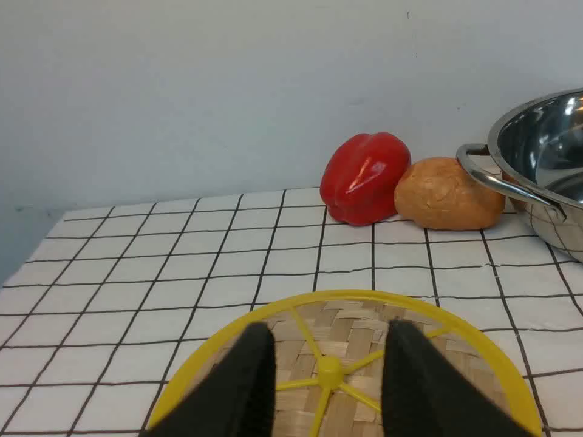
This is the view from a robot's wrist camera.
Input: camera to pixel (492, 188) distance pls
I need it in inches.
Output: 16.5
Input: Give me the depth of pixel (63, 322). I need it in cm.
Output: 44.7
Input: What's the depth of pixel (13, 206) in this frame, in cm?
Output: 63.7
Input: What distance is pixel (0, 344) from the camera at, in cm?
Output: 43.4
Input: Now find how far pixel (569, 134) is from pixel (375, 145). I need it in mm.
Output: 190
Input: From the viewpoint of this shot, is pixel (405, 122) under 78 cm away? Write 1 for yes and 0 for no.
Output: 1
